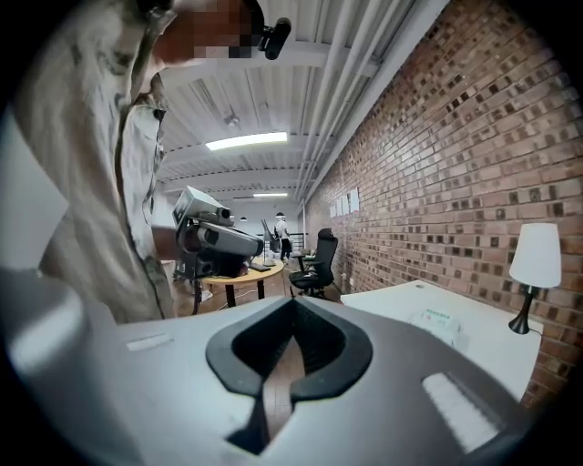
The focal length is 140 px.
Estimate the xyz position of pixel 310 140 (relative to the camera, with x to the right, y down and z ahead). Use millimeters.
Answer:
(268, -1395, 1913)

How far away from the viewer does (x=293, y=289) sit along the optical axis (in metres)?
2.320

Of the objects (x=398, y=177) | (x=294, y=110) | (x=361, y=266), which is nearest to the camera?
(x=398, y=177)

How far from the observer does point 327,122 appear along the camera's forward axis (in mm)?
1447

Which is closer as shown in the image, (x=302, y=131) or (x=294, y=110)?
(x=294, y=110)

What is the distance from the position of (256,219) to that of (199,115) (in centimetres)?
360.5

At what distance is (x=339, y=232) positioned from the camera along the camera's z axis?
2.192 metres

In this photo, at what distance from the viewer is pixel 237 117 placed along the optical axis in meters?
1.267

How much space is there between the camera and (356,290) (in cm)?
156.0

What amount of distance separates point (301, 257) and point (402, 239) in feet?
4.622

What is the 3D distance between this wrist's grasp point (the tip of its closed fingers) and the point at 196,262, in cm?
17.1

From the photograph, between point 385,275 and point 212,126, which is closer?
point 385,275

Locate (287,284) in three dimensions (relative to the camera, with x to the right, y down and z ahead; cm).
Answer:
(-10.7, 105.7, 258.1)

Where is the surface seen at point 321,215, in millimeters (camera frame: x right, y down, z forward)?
(705, -378, 3390)

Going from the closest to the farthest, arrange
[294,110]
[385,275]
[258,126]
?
[385,275]
[294,110]
[258,126]

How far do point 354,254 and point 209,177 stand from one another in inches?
172.36

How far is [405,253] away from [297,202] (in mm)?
4224

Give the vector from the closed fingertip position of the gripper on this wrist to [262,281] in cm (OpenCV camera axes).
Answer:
(-32.9, 52.1, 136.0)

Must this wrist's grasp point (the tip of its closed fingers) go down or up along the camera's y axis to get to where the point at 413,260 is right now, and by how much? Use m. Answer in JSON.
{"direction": "down", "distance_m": 0.155}

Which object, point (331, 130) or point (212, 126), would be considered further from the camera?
point (212, 126)

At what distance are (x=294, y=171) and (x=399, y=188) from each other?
3403 millimetres

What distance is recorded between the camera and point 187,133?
183.0 cm

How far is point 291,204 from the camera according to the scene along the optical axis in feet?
15.914

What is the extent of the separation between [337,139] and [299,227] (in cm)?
336.9

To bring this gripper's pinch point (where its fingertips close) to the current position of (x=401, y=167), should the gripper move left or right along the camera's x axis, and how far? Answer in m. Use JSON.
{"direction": "right", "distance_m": 0.813}

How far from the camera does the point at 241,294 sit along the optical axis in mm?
2152

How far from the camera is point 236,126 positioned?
76.63 inches
